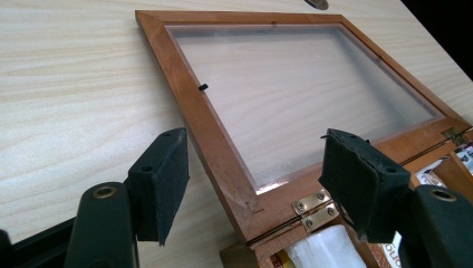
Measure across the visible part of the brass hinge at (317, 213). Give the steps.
Physical size ≈ 1.5 cm
Endpoints: (308, 196), (323, 223)
Apparent size = √((323 − 308)² + (223 − 196)²) = 31 px
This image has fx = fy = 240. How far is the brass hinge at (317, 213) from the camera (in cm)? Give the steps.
Distance = focal length × physical size / apparent size = 240 × 1.5 / 31 = 11.6 cm
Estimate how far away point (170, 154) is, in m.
0.080
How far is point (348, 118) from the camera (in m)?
0.250
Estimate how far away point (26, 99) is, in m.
0.149
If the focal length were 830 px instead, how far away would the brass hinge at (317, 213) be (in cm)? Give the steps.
Distance = focal length × physical size / apparent size = 830 × 1.5 / 31 = 40.2 cm
